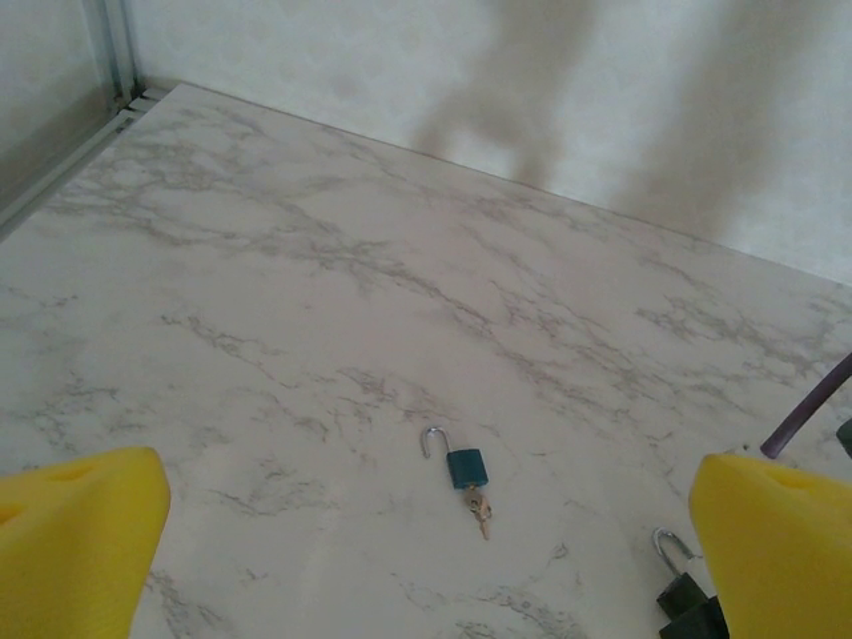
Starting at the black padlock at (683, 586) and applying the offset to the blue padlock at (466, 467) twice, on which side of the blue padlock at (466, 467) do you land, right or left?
left
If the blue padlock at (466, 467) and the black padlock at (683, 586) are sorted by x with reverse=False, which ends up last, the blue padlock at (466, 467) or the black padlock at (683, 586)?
the black padlock
